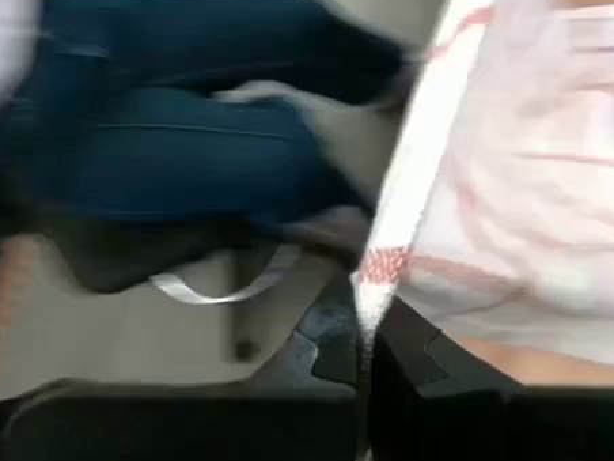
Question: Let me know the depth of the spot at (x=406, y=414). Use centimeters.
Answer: Around 6.7 centimeters

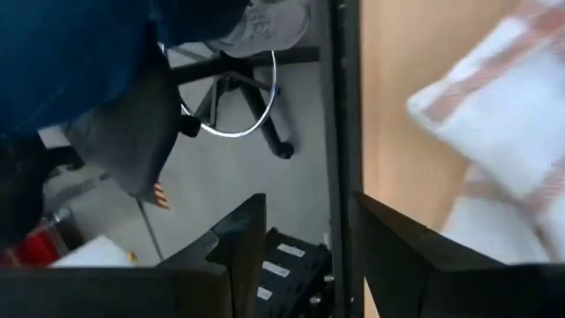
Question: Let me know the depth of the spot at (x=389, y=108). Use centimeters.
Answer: Around 12.2 centimeters

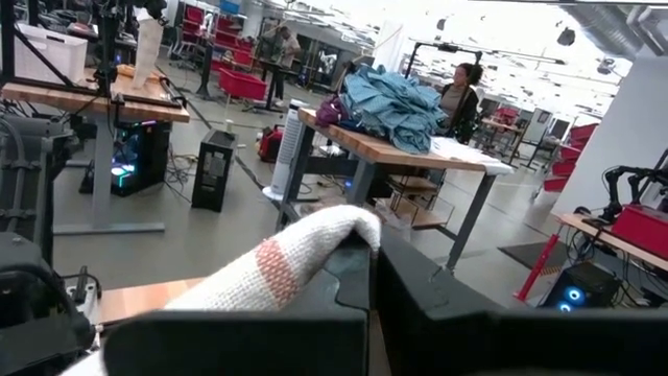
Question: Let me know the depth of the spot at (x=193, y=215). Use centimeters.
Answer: Around 247.6 centimeters

